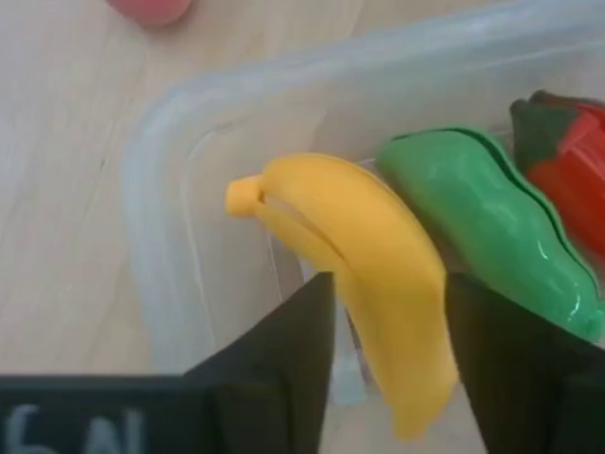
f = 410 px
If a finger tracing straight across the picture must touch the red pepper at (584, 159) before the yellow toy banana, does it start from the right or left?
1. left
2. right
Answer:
2
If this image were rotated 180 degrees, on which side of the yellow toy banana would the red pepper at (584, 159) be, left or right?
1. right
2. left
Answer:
2
